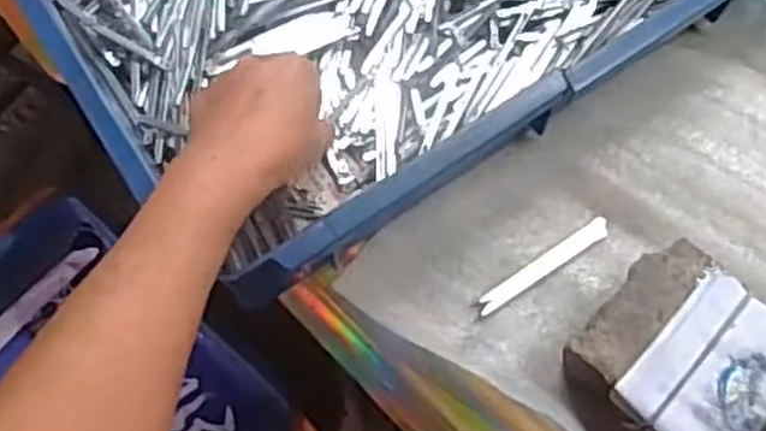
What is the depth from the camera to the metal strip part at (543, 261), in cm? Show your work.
Edge pixels: (477, 311), (607, 223)
Physical span across the line of sight ~ 9.1 cm
Span in the image = sqrt((607 - 477)**2 + (311 - 223)**2) = 157 px
Focal length ~ 850 px
Distance = focal length * physical span / span in the image = 850 * 9.1 / 157 = 49.3 cm
